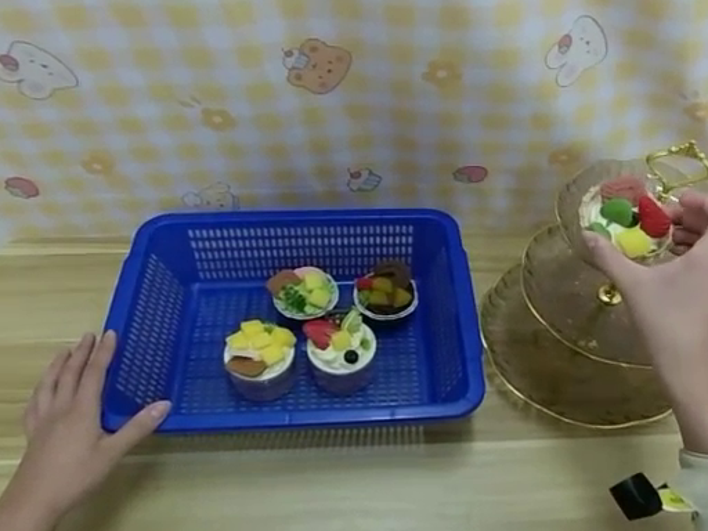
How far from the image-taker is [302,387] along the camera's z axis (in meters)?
0.69

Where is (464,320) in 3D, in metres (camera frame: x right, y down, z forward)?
(0.108, 0.059, 0.627)

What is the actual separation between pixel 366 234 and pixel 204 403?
26.1 centimetres

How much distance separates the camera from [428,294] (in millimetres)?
739

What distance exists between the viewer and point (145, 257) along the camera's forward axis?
68.3 centimetres

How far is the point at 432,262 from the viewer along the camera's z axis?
28.45 inches

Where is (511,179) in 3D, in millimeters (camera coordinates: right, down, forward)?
(180, -109, 717)

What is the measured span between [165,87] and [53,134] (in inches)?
5.70

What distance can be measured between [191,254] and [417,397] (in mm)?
307

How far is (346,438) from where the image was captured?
0.65 meters

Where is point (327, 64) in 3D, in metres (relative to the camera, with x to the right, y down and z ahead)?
(-0.025, -0.210, 0.595)

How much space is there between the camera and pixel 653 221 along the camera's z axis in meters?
0.45

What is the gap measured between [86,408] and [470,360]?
331 millimetres

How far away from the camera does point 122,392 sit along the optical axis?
0.61 m

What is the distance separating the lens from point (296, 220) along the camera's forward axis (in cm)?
72.8

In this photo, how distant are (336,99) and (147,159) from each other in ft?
0.73

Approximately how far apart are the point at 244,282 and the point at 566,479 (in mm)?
421

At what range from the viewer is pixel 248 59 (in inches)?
23.03
